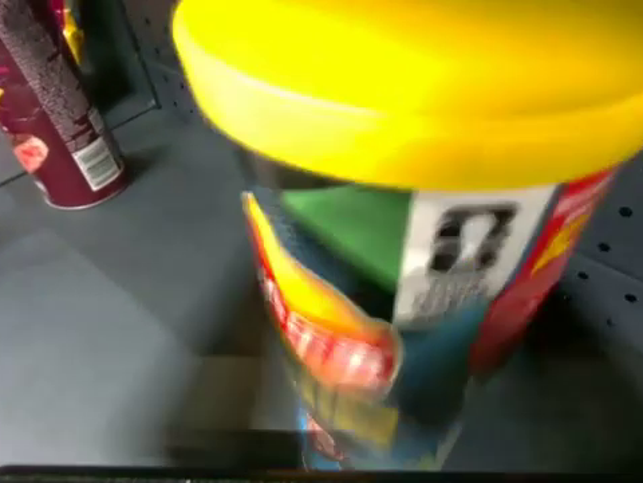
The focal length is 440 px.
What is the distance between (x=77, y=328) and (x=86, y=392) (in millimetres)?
46

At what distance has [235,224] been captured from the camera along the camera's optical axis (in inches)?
12.96

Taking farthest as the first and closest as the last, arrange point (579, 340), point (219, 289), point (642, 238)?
1. point (219, 289)
2. point (579, 340)
3. point (642, 238)

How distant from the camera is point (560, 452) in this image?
20.7cm

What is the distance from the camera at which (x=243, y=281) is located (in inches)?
11.55

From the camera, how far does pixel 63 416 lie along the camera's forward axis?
239 mm

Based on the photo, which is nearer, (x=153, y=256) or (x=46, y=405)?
(x=46, y=405)

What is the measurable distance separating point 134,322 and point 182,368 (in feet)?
0.15

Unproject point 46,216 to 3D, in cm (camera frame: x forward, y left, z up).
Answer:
(34.1, 20.1, 1.8)

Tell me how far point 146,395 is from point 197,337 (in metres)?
0.04

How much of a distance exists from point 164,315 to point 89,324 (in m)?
0.04

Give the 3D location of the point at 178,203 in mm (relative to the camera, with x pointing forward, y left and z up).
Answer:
(347, 108, 29)

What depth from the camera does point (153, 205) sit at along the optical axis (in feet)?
1.13

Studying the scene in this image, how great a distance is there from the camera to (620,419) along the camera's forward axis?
21.4 cm

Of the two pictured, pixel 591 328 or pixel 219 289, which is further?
pixel 219 289

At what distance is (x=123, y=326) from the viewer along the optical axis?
0.27 m

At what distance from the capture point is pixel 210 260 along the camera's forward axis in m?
0.31
